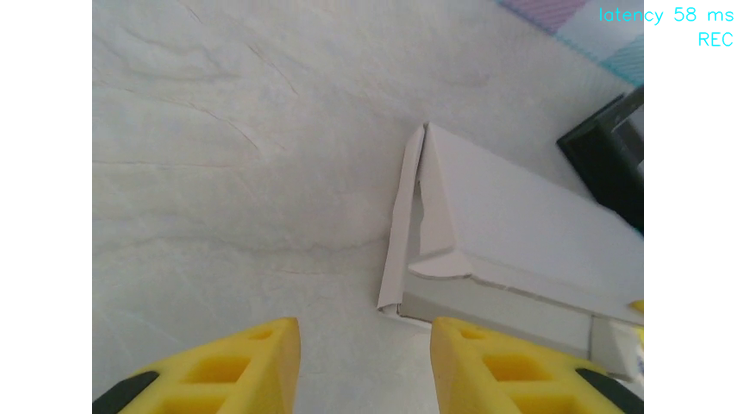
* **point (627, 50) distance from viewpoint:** 44.2 centimetres
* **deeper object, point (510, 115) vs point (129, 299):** point (510, 115)
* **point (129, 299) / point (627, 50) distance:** 59.7 centimetres
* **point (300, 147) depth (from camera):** 23.2 centimetres
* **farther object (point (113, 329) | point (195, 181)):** point (195, 181)
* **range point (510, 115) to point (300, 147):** 21.8 centimetres
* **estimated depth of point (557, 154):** 34.0 centimetres
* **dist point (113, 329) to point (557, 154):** 38.0 centimetres
